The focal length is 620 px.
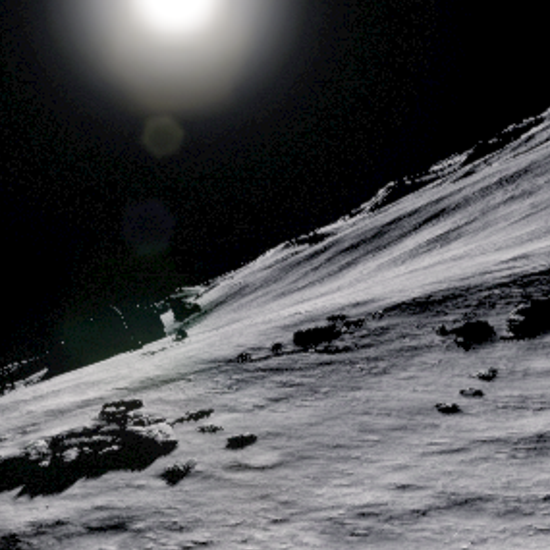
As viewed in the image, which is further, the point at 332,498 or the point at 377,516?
the point at 332,498

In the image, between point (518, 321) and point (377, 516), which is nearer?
point (377, 516)

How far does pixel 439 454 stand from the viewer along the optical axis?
1349 cm

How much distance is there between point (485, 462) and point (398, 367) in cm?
845

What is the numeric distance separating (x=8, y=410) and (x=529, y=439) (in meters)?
25.5

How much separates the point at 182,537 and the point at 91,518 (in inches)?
99.9

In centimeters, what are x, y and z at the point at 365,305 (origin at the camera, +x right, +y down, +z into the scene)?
(416, 132, 3286)

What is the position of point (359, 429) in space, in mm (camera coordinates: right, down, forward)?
(1779, 3482, 15898)

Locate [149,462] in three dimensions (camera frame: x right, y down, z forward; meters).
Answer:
(-3.18, 4.47, 15.58)

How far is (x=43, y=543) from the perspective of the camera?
11.6 m

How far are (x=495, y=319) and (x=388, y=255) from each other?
5930 centimetres

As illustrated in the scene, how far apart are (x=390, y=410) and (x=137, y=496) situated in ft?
22.4

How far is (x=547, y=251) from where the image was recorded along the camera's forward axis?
1418 inches

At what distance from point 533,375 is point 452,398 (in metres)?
2.40

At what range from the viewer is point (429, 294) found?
32075 mm

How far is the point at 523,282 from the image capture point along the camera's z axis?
2986 centimetres

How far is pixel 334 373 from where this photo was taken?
21806 mm

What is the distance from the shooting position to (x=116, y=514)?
41.4ft

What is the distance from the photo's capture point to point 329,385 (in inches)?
808

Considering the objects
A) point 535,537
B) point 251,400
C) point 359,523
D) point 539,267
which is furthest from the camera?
point 539,267

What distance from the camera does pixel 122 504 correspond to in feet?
43.1

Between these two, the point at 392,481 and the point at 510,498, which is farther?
the point at 392,481

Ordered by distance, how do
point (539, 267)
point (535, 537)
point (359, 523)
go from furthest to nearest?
1. point (539, 267)
2. point (359, 523)
3. point (535, 537)
